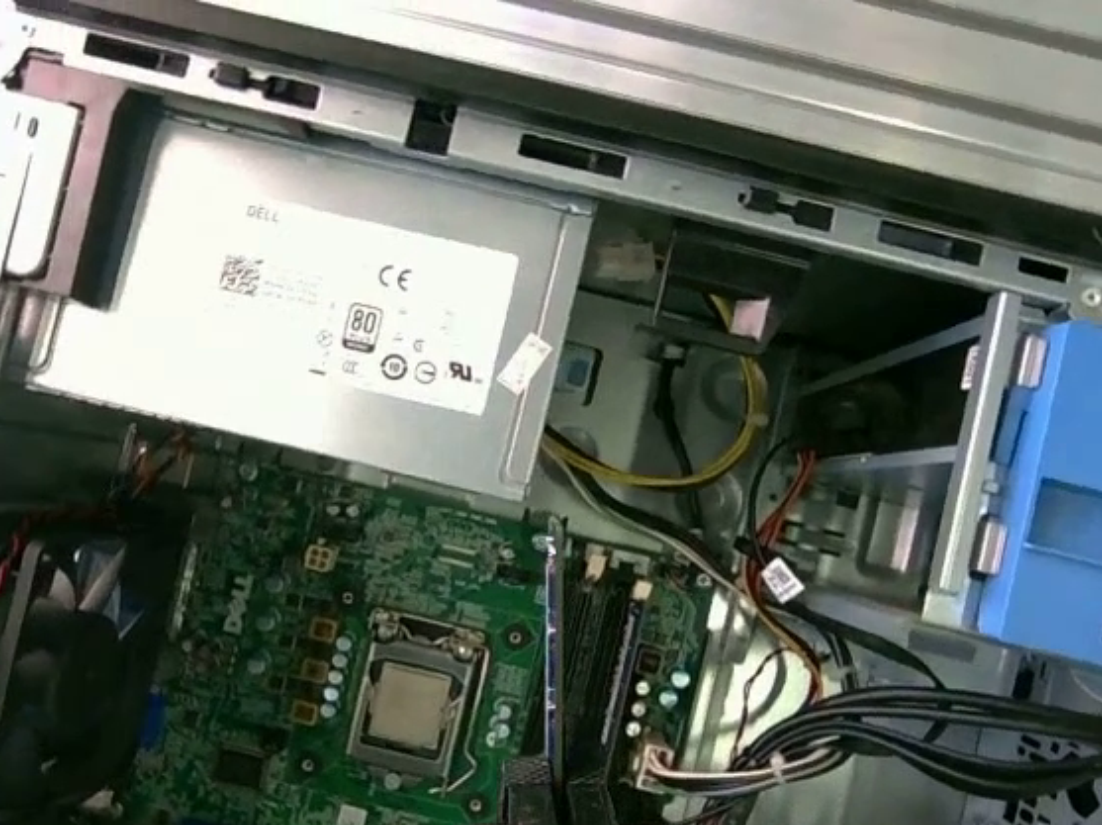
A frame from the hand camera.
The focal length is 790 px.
Query: In terms of distance to the camera, which is greater: the CPU socket or the white paper label at [386, 311]?
Result: The CPU socket
Query: Please check if the CPU socket's width goes beyond 9 centimetres.
Result: No
Query: narrower than 2 centimetres, the white paper label at [386, 311]?
Result: No
Query: Next: overall length of the white paper label at [386, 311].
Result: About 8.3 centimetres
